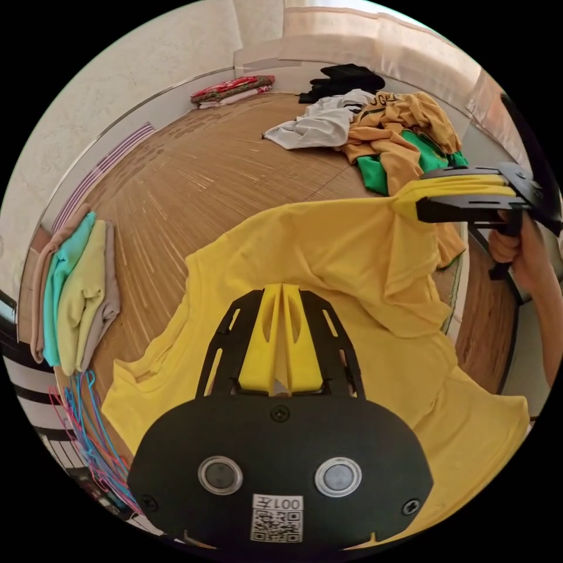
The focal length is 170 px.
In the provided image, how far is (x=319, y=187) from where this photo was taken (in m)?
0.268

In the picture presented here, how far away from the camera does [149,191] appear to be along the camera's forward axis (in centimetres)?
34.8

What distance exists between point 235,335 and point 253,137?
0.584 meters

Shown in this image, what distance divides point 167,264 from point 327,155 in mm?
412

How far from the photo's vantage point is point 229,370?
0.065 metres

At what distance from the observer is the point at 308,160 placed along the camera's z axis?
308mm

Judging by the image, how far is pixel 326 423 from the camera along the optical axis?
42 mm

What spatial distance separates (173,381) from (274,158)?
469 mm

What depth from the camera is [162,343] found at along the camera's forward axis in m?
0.184

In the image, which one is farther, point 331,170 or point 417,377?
point 331,170

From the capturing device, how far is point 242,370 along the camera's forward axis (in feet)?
0.215

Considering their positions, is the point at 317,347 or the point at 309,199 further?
the point at 309,199

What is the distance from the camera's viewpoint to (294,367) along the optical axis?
0.067 meters

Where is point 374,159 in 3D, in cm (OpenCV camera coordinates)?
(19.8, -27.6, 26.6)

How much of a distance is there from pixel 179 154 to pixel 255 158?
0.372 meters

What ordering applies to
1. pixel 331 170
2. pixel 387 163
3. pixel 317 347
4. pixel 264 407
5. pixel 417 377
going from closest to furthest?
pixel 264 407, pixel 317 347, pixel 417 377, pixel 387 163, pixel 331 170

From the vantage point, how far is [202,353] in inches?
6.81

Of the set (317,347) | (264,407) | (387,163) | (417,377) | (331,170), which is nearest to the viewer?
(264,407)

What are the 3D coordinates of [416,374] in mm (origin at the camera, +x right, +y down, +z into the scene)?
(158, 106, 140)

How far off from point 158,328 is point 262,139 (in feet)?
1.769

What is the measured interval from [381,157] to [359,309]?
29.4 centimetres

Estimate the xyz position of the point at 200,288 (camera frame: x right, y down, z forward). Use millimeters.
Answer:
(-114, 5, 207)
